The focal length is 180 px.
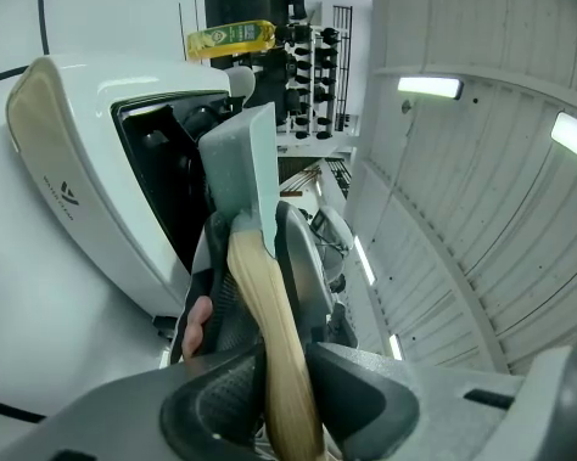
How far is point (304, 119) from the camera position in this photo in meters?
2.842

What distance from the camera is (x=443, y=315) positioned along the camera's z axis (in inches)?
65.72

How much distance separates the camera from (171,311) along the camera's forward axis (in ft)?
0.417

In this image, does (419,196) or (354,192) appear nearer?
(419,196)

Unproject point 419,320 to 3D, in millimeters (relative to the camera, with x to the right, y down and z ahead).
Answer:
(1870, 1217, 2089)

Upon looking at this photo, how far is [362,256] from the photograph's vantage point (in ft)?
11.557

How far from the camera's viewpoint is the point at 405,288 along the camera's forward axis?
2.530 m

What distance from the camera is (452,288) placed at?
59.34 inches

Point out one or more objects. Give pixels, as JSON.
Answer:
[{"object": "handle", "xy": [267, 337]}, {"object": "pan", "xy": [245, 161]}]

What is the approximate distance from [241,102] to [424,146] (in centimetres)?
281.3

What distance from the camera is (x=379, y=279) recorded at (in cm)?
344.2

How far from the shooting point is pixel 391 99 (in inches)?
104.86

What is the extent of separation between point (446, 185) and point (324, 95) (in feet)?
7.162

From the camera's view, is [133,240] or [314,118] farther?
[314,118]

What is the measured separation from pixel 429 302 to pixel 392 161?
2.350 meters

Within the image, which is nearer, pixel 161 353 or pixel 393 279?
pixel 161 353

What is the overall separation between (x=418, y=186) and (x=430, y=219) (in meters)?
0.529

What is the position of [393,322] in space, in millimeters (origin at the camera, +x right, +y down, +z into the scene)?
(1883, 1585, 2738)
